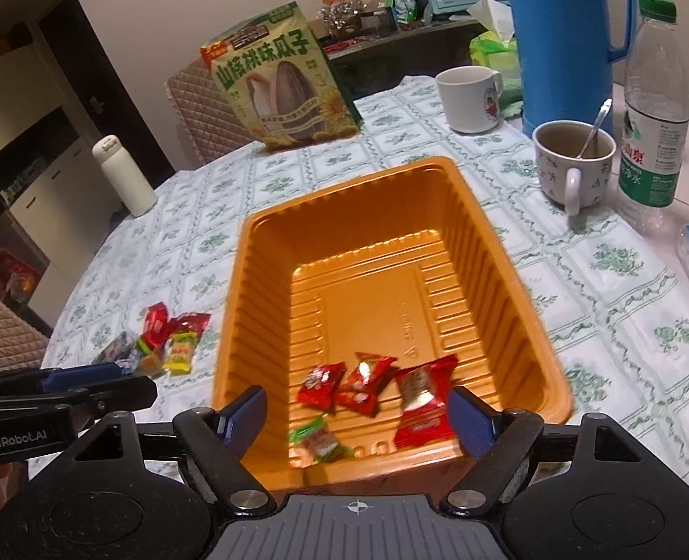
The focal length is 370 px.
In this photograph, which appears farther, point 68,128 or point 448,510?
point 68,128

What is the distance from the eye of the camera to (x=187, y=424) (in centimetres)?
8.1

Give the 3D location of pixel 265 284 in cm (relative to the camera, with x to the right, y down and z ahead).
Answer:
(-7.2, 0.4, 33.6)

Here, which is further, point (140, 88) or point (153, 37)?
point (140, 88)

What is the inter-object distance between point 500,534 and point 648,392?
9.29 inches

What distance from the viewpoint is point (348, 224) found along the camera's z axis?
0.368 metres

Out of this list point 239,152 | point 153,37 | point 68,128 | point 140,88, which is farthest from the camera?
point 68,128

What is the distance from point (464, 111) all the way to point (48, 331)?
7.759 feet

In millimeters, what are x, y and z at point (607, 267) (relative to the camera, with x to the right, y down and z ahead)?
(223, -14, 259)

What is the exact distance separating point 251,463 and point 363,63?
1.408m

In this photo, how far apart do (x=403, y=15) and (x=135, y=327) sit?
4.263 ft

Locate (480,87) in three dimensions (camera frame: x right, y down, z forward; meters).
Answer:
(0.176, -0.257, 0.421)

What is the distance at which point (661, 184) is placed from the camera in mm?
229

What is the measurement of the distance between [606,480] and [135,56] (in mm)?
1679

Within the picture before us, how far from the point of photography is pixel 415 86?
0.678 m

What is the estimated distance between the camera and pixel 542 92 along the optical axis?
36.2cm

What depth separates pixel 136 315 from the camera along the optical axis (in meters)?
0.449

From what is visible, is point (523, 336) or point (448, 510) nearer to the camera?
point (448, 510)

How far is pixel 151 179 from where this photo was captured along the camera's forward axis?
2.989 meters

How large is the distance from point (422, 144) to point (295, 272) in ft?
0.885

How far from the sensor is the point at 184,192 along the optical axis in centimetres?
67.4

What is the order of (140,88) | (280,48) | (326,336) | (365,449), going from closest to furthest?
(365,449) < (326,336) < (280,48) < (140,88)

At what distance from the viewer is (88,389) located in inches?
6.33
